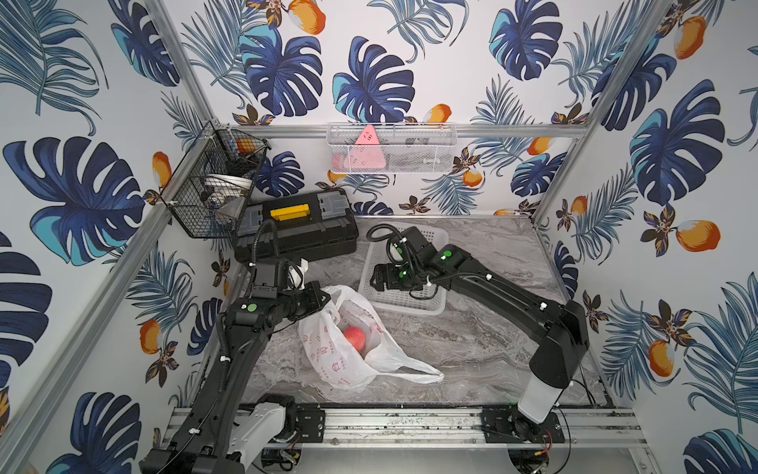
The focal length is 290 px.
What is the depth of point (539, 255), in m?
1.127
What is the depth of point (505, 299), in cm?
50.5
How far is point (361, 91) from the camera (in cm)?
86.4
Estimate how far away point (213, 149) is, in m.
0.907
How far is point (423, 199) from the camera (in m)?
1.215
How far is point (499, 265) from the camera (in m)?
1.091
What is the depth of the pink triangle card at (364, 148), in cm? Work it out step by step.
Edges: (364, 128), (364, 169)
True size ≈ 12.2 cm
Apparent size = 169 - 128 = 41 px
Depth = focal length · true size / apparent size = 290 · 12.2 / 41 = 86.3 cm
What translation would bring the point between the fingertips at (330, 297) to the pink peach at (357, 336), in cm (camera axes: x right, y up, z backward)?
6.5, -12.2, -7.2
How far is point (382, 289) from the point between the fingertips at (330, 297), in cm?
14.6
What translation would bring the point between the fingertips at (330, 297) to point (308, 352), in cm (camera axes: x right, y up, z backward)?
-5.7, -14.6, -0.6
